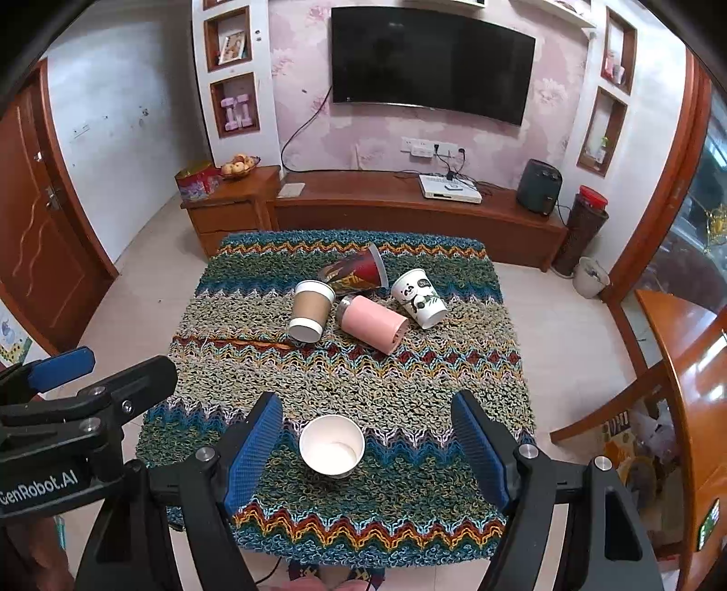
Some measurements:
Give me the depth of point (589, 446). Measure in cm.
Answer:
About 89 centimeters
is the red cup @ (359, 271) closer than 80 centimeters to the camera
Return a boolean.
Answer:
True
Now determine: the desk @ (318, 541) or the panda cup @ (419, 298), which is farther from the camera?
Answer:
The panda cup
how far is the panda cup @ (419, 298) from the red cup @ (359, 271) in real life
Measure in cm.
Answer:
About 11 centimeters
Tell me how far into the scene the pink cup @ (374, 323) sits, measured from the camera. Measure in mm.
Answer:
About 416 millimeters
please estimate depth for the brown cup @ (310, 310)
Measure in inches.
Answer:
About 17 inches
